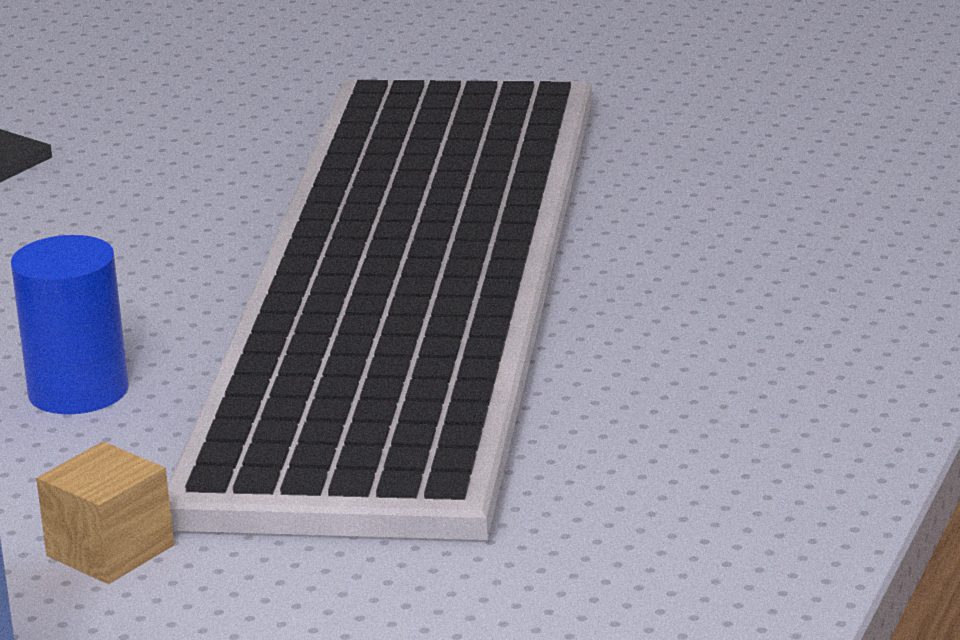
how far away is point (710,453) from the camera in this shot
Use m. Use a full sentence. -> In this image, the depth of point (710,453) is roughly 1.20 m.
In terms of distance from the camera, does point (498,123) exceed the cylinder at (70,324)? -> Yes
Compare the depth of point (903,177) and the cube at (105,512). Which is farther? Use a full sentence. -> Of the pair point (903,177) and the cube at (105,512), the one farther out is point (903,177).
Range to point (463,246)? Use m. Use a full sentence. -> From the lens, point (463,246) is about 1.34 m away.
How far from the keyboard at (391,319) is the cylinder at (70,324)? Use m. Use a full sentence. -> The segment joining the cylinder at (70,324) and the keyboard at (391,319) has a length of 0.14 m.
